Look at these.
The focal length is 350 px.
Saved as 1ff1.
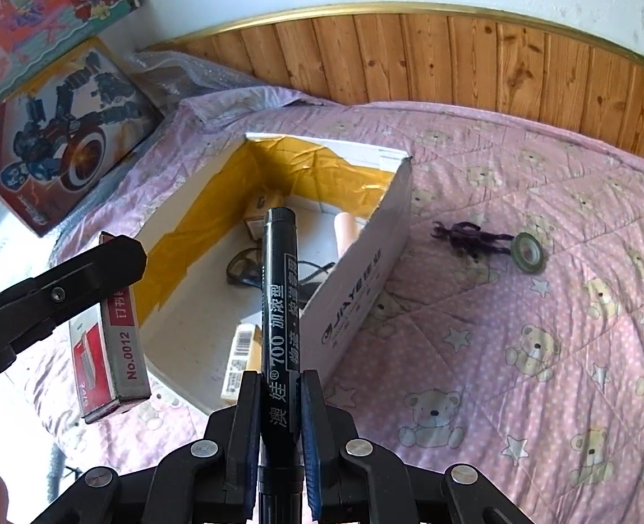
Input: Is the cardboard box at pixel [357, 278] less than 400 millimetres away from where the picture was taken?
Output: Yes
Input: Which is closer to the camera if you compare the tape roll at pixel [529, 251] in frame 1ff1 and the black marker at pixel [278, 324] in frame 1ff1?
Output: The black marker
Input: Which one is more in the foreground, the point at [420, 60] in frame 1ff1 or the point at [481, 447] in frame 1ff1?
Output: The point at [481, 447] in frame 1ff1
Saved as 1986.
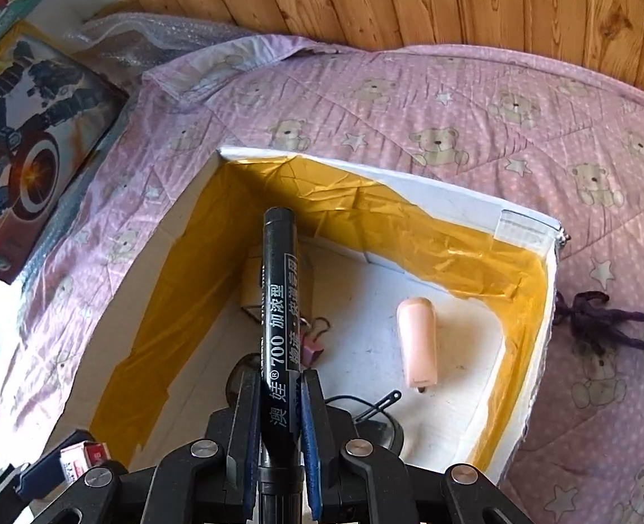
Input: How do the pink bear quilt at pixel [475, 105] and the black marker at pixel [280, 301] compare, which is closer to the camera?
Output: The black marker
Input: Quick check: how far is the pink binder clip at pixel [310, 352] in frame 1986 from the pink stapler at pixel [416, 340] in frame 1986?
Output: Around 83 millimetres
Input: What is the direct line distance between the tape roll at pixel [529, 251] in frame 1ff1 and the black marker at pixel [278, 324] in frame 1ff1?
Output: Around 362 millimetres
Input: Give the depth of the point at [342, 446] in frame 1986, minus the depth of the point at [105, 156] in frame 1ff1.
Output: -611 millimetres
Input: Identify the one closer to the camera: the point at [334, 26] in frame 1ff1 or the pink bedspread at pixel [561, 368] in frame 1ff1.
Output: The pink bedspread at pixel [561, 368] in frame 1ff1
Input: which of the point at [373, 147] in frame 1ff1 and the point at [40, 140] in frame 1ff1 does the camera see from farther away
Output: The point at [40, 140] in frame 1ff1
